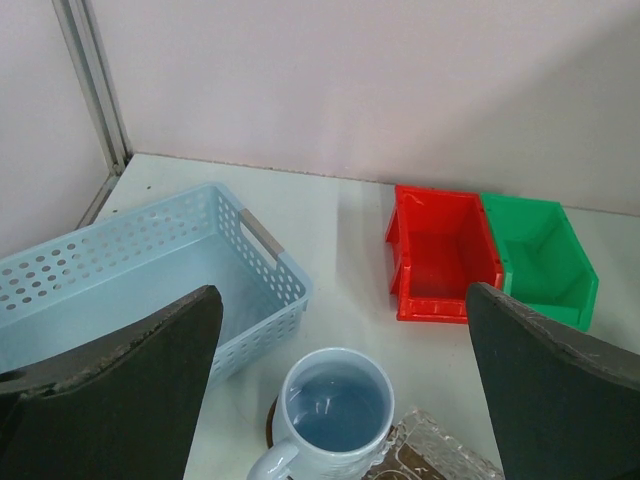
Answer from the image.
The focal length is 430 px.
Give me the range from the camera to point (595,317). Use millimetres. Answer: It's roughly 559mm from the lens.
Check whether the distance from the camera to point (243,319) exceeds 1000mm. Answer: no
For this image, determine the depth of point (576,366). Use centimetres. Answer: Looks like 7.5cm.
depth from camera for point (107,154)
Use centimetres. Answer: Estimated at 69.3cm.
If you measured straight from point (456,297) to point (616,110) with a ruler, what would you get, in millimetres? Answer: Roughly 366mm in a straight line.
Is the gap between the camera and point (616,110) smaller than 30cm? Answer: no
